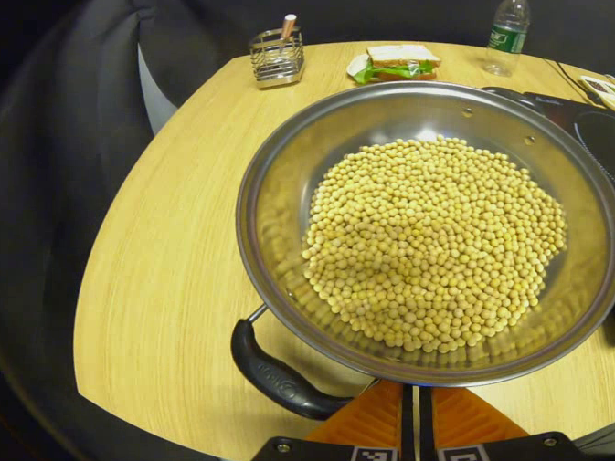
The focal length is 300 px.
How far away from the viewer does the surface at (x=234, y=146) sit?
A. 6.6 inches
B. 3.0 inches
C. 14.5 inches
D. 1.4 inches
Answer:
C.
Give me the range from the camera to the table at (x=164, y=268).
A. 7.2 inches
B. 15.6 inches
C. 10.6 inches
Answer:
C.
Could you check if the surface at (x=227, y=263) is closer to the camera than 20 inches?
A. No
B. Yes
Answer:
B.
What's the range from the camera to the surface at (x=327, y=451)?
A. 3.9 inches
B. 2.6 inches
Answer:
B.
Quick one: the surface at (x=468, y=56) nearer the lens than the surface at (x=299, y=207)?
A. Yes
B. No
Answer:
B.
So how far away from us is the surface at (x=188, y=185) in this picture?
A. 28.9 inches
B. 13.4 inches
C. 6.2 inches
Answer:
B.
